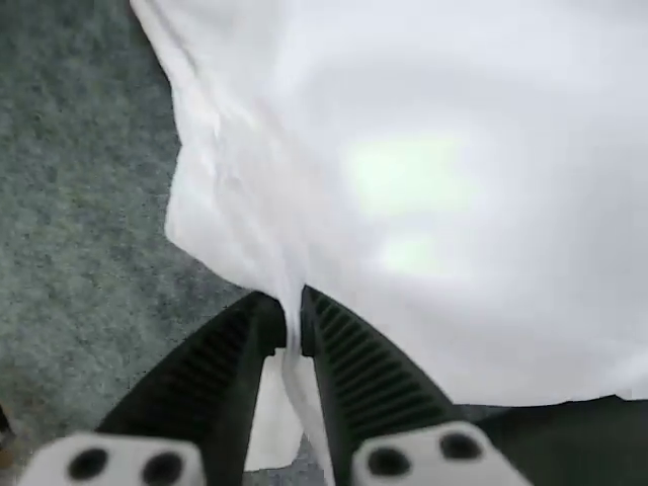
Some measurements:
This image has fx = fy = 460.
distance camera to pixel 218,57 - 13 centimeters.
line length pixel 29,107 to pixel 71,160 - 2 centimeters.
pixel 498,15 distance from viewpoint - 12 centimeters.
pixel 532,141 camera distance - 14 centimeters.
